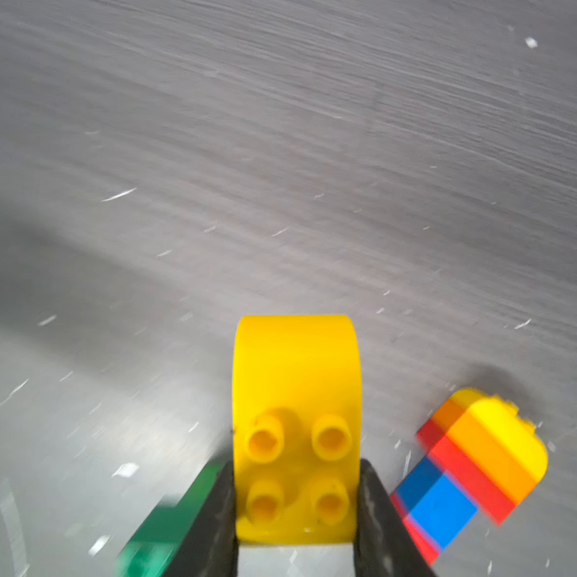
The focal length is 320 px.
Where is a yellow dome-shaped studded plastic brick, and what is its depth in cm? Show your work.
Position in the image: (295, 355)
Edges: (233, 430), (360, 430)
Size in the image = 360 - 233 = 127 px
Physical size: about 3.1 cm
Depth = focal length * physical size / size in the image = 320 * 3.1 / 127 = 7.8 cm
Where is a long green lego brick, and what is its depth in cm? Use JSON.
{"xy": [148, 551], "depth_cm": 15.1}
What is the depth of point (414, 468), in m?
0.244
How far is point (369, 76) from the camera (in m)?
0.267
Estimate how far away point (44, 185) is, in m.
0.280
